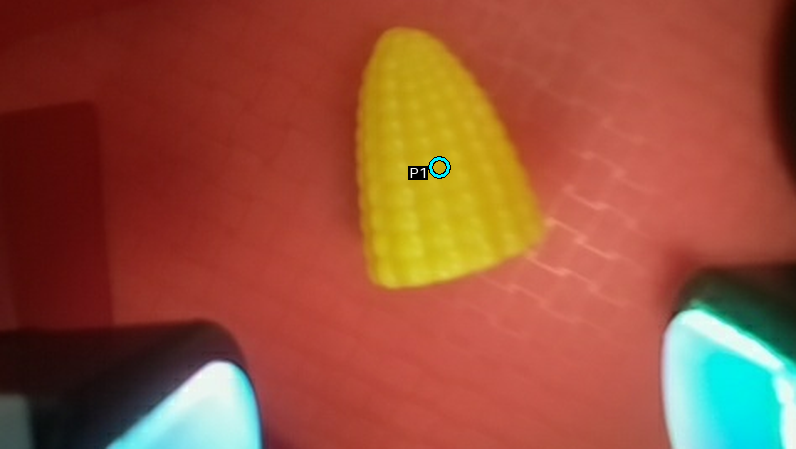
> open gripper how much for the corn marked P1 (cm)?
2.6 cm
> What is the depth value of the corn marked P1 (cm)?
8.6 cm
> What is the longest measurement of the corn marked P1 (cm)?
4.3 cm
